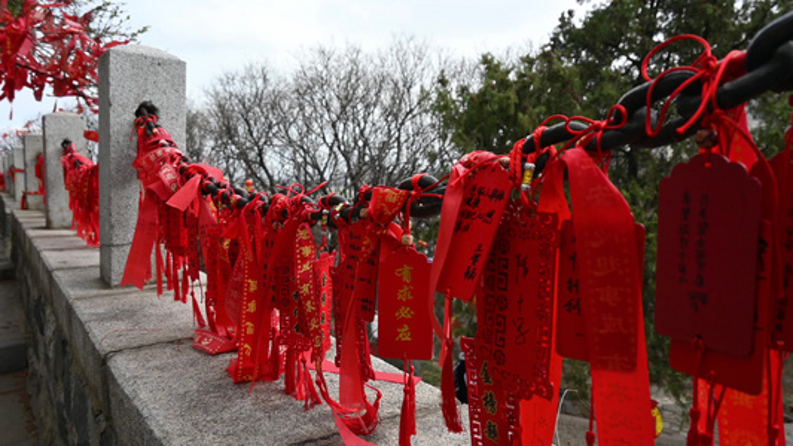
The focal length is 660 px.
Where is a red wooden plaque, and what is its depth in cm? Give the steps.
Pixel: (708, 254)
Edges: (708, 155), (708, 348)
Apparent span = 348 - 155 = 193 px
Real span ≈ 10.9 cm
Depth = focal length · real span / apparent span = 660 · 10.9 / 193 = 37.3 cm
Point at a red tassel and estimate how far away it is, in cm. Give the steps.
Pixel: (448, 375)
Edges: (447, 295), (451, 431)
Apparent span = √((451 - 447)² + (431 - 295)²) = 136 px
Real span ≈ 11.0 cm
Depth = focal length · real span / apparent span = 660 · 11.0 / 136 = 53.4 cm
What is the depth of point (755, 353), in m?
0.356
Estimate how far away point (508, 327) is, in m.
0.485
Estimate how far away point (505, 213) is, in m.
0.490
